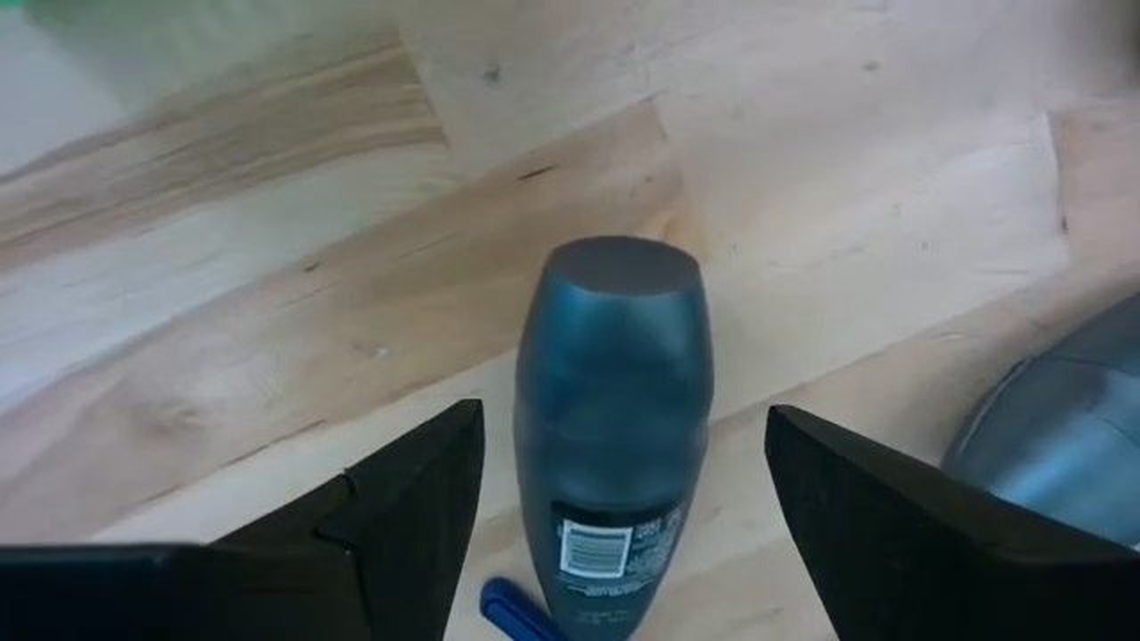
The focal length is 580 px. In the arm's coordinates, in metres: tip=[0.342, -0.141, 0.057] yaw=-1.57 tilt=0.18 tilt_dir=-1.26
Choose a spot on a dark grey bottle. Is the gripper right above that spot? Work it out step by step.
Dark grey bottle: at (615, 349)
Going straight down, the gripper lands at: (622, 415)
Offset right in the image ≈ -0.001 m
Offset up in the image ≈ 0.014 m
Image right, in the arm's axes = (cos(yaw), sin(yaw)) = (cos(-1.57), sin(-1.57)) = (0.001, -1.000)
Image up, in the arm's axes = (-sin(yaw), cos(yaw)) = (1.000, 0.001)
Move = offset right × image right + offset up × image up = -0.001 × (0.001, -1.000) + 0.014 × (1.000, 0.001) = (0.014, 0.001) m
Target = tip + move = (0.342, -0.141) + (0.014, 0.001) = (0.356, -0.140) m
Length of the move = √(0.014² + 0.001²) = 0.014 m
Lined up (within 0.02 m)? 0.014 < 0.02, so yes
